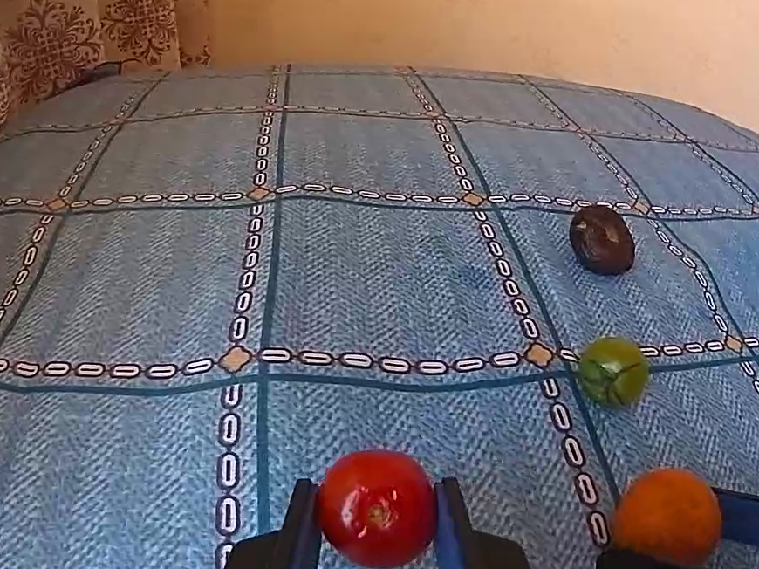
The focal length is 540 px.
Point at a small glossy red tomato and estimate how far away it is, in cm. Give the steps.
Position in the image: (374, 507)
Opposite edges: (376, 450), (376, 567)
Size in the image = 567 − 450 = 117 px
Actual size ≈ 2.6 cm
Depth = focal length × actual size ÷ size in the image = 540 × 2.6 ÷ 117 = 12.0 cm
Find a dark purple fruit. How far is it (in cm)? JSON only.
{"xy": [602, 243], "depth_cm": 26.6}
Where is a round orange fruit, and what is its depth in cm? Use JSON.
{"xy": [666, 515], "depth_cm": 14.9}
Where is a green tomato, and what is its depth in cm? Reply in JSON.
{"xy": [611, 373], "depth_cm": 20.0}
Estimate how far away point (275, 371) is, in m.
0.206
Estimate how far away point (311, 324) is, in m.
0.227
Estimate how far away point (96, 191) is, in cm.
28.8
